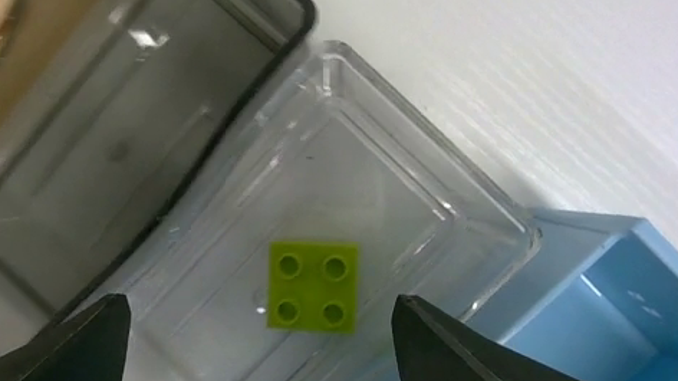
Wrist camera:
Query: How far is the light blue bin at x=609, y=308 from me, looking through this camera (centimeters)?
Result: 20.6 cm
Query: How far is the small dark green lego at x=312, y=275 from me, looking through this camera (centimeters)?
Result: 19.9 cm
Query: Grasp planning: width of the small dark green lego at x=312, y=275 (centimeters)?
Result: 3.0 cm
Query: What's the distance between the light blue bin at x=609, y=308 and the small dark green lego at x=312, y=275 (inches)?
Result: 4.4 in
